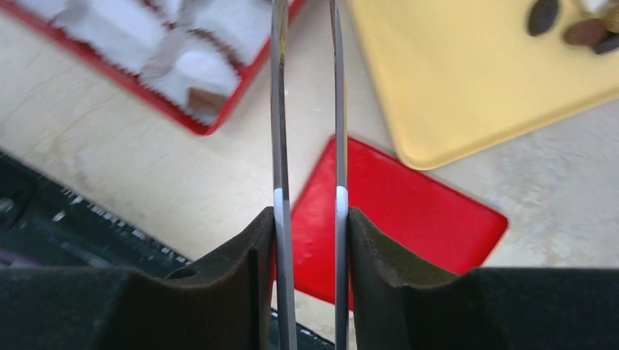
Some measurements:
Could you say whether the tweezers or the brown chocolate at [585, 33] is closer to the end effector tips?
the tweezers
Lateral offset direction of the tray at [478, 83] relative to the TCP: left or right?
right
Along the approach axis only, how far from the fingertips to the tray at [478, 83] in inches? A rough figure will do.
around 8in
